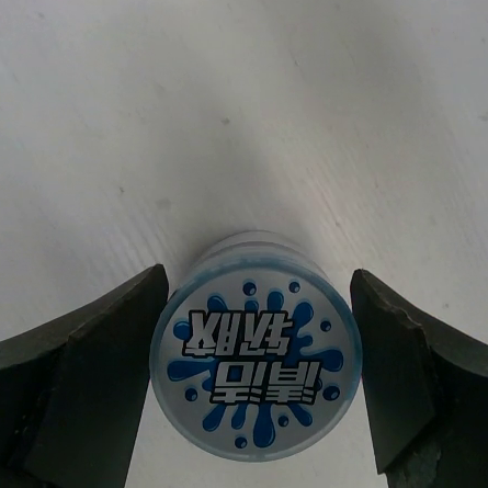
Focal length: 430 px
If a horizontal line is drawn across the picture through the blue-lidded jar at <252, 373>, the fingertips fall above it.
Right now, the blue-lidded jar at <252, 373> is 35 mm from the gripper tips.
